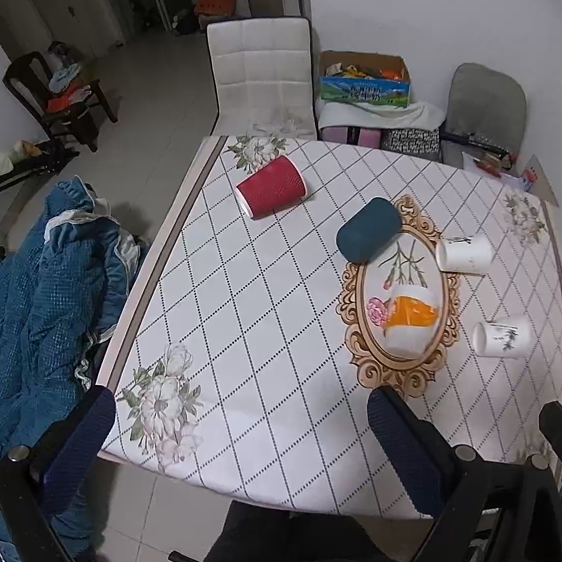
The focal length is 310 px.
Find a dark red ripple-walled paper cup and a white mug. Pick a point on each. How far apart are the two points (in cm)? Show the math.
Dark red ripple-walled paper cup: pixel (275, 187), depth ~ 48.6 cm
White mug: pixel (457, 253), depth ~ 39.7 cm
Difference in the image plane ~ 30.4 cm
Depth difference = 48.6 - 39.7 = 8.9 cm
Distance = sqrt(difference in the image plane**2 + depth difference**2) = sqrt(30.4**2 + 8.9**2) = 31.7 cm
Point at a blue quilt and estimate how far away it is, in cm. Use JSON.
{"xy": [62, 289], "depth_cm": 81.1}
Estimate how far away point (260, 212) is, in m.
0.512
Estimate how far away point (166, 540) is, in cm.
90.1
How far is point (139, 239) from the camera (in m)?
1.133
